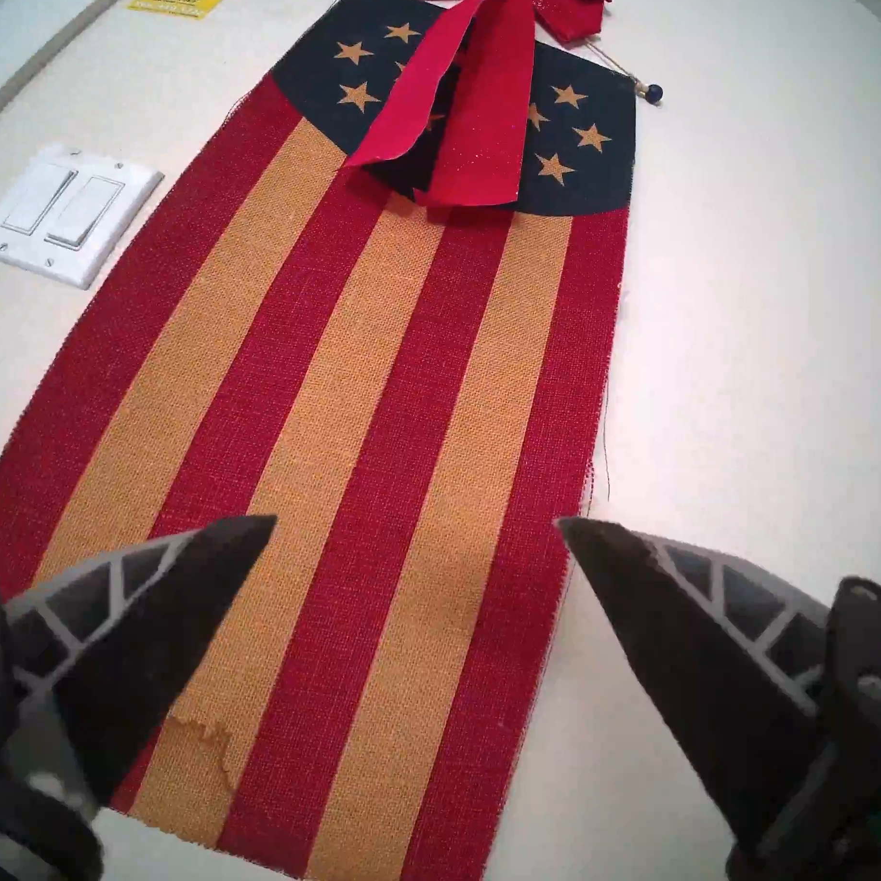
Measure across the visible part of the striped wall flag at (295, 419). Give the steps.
Actual size ≈ 33.3 cm
Opposite edges: (61, 347), (578, 506)
Apparent size = √((578 − 61)² + (506 − 347)²) = 541 px
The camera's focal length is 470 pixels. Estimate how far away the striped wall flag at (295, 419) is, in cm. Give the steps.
Distance from the camera = focal length × actual size ÷ apparent size = 470 × 33.3 ÷ 541 = 28.9 cm
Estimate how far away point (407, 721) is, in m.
0.243
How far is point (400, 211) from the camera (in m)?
0.348
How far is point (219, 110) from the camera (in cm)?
36.2
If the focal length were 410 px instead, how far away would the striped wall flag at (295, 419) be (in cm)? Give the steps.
Distance from the camera = focal length × actual size ÷ apparent size = 410 × 33.3 ÷ 541 = 25.2 cm
